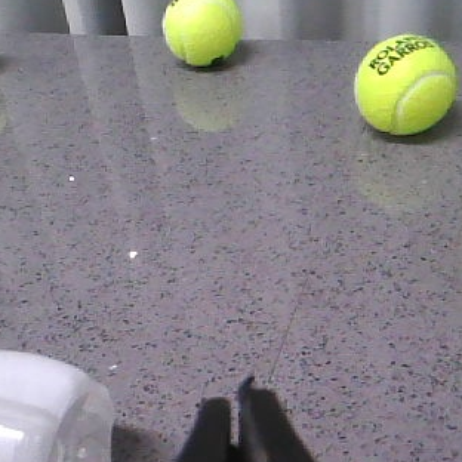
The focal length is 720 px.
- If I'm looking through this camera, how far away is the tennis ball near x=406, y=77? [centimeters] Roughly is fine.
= 47
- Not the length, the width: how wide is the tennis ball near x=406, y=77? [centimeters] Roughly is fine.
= 7
